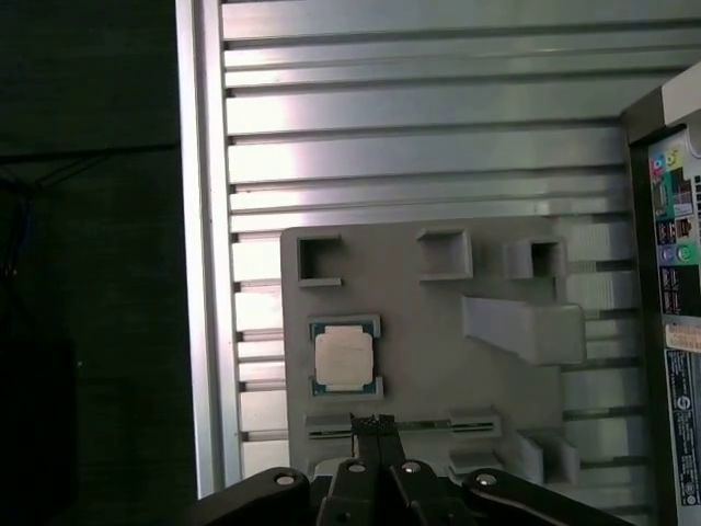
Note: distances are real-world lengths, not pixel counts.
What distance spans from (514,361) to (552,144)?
180 mm

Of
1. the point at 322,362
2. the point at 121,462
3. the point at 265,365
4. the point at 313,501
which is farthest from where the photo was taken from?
the point at 121,462

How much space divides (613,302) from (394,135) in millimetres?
225

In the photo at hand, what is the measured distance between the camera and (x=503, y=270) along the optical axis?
346mm

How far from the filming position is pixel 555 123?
0.358 meters

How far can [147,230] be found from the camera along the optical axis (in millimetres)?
1189

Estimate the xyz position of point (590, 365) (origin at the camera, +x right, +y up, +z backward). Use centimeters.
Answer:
(19.7, -7.9, -35.0)

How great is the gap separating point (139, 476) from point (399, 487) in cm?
130.4

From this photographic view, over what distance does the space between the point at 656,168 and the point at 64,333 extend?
4.401 ft

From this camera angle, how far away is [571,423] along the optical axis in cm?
34.8

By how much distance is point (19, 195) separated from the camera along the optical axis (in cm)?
105.3

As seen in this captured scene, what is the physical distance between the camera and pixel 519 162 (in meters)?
0.355

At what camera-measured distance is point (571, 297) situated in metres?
0.351

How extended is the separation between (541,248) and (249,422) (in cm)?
26.4

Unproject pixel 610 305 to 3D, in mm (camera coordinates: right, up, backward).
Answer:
(214, -31, -351)

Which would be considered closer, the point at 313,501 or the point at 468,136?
the point at 313,501

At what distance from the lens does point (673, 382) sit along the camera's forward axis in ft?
1.092

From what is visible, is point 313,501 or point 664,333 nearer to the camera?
point 313,501

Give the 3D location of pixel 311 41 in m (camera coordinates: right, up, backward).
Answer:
(-0.030, 0.188, -0.358)

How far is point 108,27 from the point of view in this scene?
3.974 ft

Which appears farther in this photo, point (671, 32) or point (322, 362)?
point (671, 32)

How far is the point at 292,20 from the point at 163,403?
42.96 inches

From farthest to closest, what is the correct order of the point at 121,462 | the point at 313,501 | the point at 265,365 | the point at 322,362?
the point at 121,462
the point at 265,365
the point at 322,362
the point at 313,501
